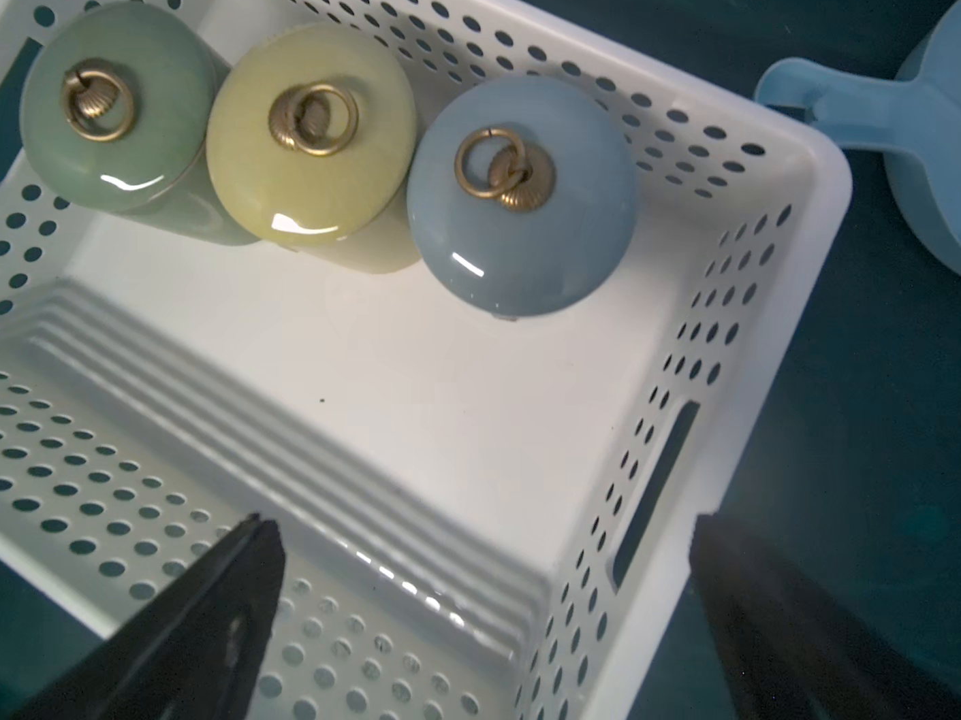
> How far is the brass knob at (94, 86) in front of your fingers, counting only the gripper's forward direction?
About 113 millimetres.
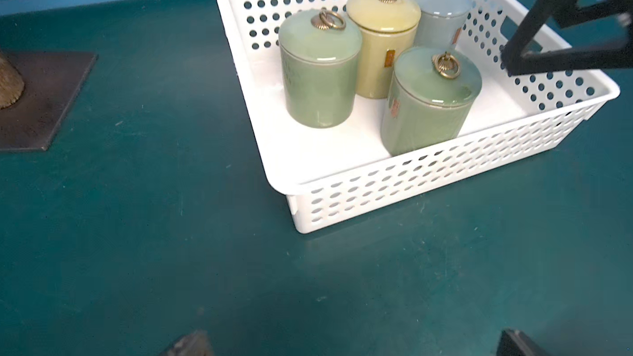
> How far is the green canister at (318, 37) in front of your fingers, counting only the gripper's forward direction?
About 225 millimetres.
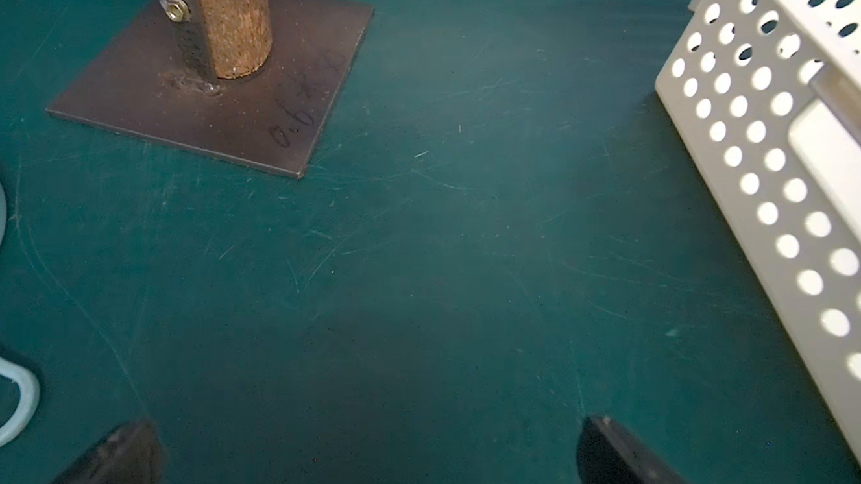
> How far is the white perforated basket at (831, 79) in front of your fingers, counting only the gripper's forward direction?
About 80 millimetres.
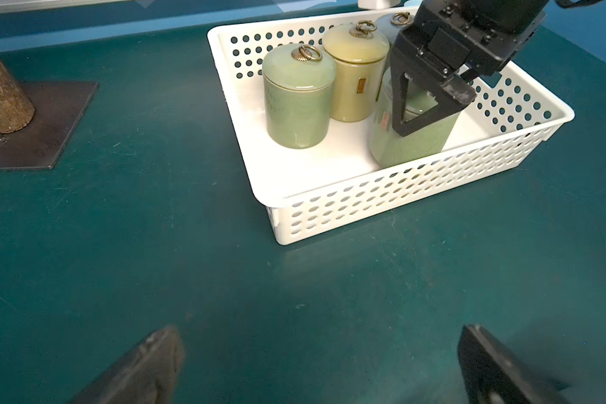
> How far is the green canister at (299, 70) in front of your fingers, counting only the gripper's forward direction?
About 235 millimetres.
